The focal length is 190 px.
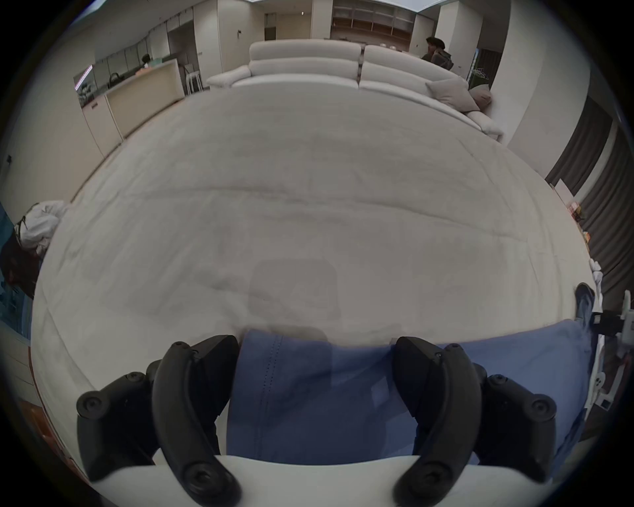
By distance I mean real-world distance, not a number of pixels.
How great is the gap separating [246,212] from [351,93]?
0.463 m

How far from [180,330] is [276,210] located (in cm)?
11.0

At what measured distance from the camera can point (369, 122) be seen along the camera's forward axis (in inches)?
9.70

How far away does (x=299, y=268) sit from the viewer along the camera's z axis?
11.7cm

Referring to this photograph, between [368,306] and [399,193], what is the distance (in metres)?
0.112

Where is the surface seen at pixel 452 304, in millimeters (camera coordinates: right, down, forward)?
(96, 36, 108)

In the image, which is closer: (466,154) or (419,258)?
(419,258)

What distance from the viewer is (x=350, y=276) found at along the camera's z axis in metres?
0.116

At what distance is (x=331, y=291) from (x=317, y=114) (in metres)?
0.288

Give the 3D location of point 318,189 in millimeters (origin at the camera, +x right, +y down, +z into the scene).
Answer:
(1, -55, 153)

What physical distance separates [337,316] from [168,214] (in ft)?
0.564

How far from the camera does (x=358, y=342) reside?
9.6 centimetres

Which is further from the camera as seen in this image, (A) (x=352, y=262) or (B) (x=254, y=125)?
(B) (x=254, y=125)

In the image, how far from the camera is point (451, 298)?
11.0cm

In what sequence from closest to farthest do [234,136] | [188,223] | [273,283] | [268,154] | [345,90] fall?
[273,283]
[188,223]
[268,154]
[234,136]
[345,90]

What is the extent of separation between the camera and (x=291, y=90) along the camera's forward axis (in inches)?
14.02

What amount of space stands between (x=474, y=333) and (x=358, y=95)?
1.750 ft

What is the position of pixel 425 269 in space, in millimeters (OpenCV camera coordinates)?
(78, 11, 121)

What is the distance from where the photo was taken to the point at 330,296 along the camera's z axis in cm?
10.9

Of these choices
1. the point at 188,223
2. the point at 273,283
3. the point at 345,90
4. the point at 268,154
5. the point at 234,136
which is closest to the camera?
the point at 273,283

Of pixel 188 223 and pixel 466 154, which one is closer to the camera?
pixel 188 223

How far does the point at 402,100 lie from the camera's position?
1.344 feet

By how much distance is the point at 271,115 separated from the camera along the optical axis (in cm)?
24.7
